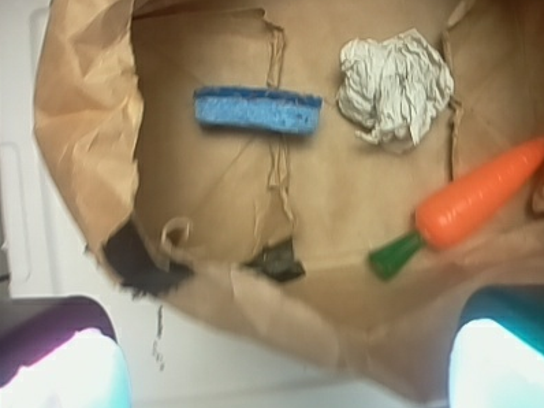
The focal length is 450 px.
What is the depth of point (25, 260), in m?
0.264
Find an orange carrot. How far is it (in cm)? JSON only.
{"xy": [465, 204], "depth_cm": 24.3}
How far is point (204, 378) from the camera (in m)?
0.259
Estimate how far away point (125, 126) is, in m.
0.165
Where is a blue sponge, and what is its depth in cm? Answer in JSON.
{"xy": [279, 111], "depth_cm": 23.7}
